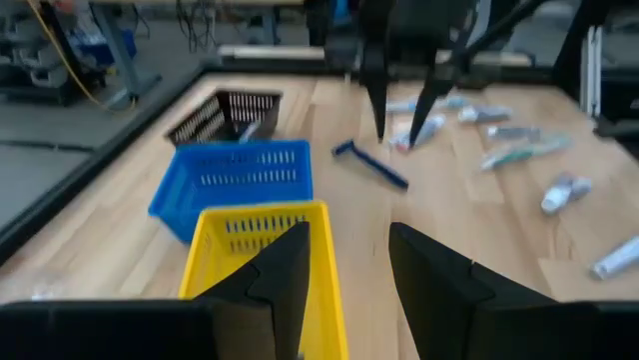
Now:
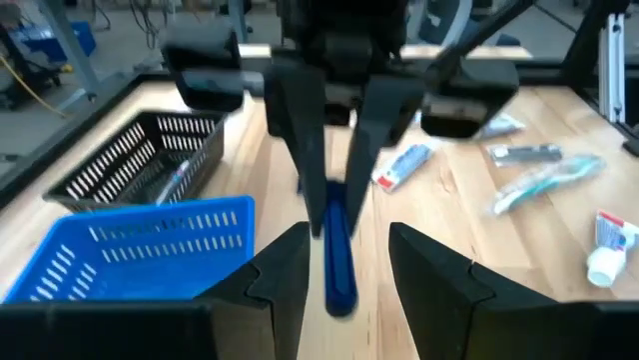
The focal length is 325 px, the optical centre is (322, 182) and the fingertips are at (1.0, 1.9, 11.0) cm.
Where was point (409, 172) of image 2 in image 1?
[420, 141]
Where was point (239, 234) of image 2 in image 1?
[295, 170]
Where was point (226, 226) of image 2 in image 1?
[286, 163]
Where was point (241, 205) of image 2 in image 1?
[299, 147]
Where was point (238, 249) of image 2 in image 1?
[293, 182]
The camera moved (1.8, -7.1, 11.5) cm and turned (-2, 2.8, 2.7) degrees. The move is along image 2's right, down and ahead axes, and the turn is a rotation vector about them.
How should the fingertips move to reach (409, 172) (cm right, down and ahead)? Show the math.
In image 1: (420, 141)
Lens distortion: small
Without the rotation = (420, 141) rotated by (2, -2.8, -2.7) degrees = (401, 126)
Parallax in y = 126 - 172 = -46 px
Pixels from centre = 126 - 182 = -56 px
Depth = (focal length × move down - pixels from centre × move ahead) / parallax = (325 × (-7.1) - (-56) × 11.5) / (-46) = (-2307.5 - (-644)) / (-46) = -1663.5 / (-46) = 36.2 cm
Right of the camera = (x - centre x) × depth / focal length = (409 - 322) × 36.2 / 325 = 9.7 cm
Down from the camera = (y - centre y) × depth / focal length = (172 - 182) × 36.2 / 325 = -1.1 cm
Offset = (right, down, depth) - fingertips = (9.7, -1.1, 36.2) - (1.0, 1.9, 11.0) = (8.7, -3.0, 25.2) cm
If I closed now, would that point be between the fingertips? no
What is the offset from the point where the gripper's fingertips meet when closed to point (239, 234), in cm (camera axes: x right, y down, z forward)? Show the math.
In image 1: (295, 170)
Lens distortion: small
Without the rotation = (295, 170) rotated by (2, -2.8, -2.7) degrees = (278, 160)
Parallax in y = 160 - 234 = -74 px
Pixels from centre = 160 - 182 = -22 px
Depth = (focal length × move down - pixels from centre × move ahead) / parallax = (325 × (-7.1) - (-22) × 11.5) / (-74) = (-2307.5 - (-253)) / (-74) = -2054.5 / (-74) = 27.8 cm
Right of the camera = (x - centre x) × depth / focal length = (239 - 322) × 27.8 / 325 = -7.1 cm
Down from the camera = (y - centre y) × depth / focal length = (234 - 182) × 27.8 / 325 = 4.4 cm
Offset = (right, down, depth) - fingertips = (-7.1, 4.4, 27.8) - (1.0, 1.9, 11.0) = (-8.1, 2.5, 16.8) cm
If I closed now, would that point be between the fingertips? no
